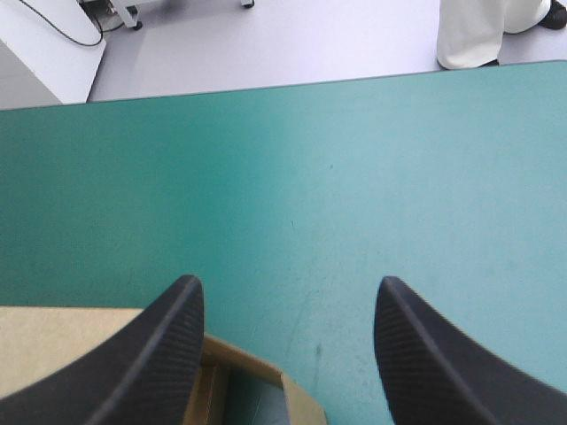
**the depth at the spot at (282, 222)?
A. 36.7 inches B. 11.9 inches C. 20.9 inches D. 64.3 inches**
C. 20.9 inches

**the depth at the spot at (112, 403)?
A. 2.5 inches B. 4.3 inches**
A. 2.5 inches

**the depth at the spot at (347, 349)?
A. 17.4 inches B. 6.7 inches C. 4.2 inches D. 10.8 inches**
A. 17.4 inches

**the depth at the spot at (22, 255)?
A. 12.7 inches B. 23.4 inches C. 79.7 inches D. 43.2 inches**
B. 23.4 inches

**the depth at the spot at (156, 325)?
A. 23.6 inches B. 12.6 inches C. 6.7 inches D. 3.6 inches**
D. 3.6 inches

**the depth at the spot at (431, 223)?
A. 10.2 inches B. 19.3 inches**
B. 19.3 inches

